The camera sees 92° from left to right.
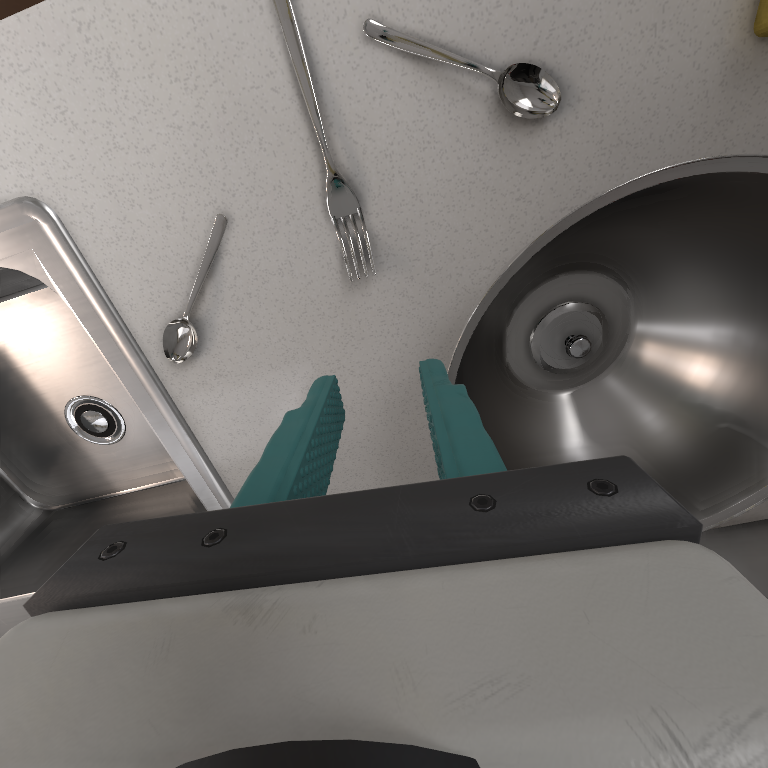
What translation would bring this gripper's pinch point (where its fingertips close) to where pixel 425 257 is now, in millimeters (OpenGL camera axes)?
(36, 108, -121)

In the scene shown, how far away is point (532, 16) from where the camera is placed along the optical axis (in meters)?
0.24

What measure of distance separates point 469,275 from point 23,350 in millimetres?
626

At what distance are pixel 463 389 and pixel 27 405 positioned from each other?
72.1cm

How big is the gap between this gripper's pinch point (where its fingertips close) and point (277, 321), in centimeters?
18.4

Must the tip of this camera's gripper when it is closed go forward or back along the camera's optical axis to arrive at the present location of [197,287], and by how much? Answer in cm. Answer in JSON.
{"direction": "forward", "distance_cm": 12.3}

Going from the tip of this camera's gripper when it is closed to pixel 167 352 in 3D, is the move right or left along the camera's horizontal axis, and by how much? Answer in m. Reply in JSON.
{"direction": "left", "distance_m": 0.195}

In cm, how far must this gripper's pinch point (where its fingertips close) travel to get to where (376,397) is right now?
18.2

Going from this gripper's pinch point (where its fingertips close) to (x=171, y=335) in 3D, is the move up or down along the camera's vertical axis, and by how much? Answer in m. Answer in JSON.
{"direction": "up", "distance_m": 0.046}

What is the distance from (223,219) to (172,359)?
0.444 ft

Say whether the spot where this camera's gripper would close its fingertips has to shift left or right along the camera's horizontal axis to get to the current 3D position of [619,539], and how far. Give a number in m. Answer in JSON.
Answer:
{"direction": "right", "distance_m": 0.037}

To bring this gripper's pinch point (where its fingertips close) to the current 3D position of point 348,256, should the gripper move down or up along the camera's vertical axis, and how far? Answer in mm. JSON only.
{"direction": "up", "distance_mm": 108}

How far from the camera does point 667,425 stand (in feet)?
1.05

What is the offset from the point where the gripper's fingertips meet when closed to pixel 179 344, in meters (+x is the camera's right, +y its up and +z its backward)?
(-0.186, 0.039, -0.154)

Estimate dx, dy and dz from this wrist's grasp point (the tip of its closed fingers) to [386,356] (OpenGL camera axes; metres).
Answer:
(0.004, 0.029, -0.161)

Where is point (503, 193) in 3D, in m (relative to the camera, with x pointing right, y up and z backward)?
(0.092, 0.147, -0.286)

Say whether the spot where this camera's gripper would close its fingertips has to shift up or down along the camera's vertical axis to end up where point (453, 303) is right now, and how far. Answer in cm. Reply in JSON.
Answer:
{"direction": "up", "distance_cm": 7.3}

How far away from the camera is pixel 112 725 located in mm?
42

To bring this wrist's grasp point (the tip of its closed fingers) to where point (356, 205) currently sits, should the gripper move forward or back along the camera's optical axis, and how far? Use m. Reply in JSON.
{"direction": "forward", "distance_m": 0.100}

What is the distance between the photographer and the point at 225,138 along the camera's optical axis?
270 millimetres
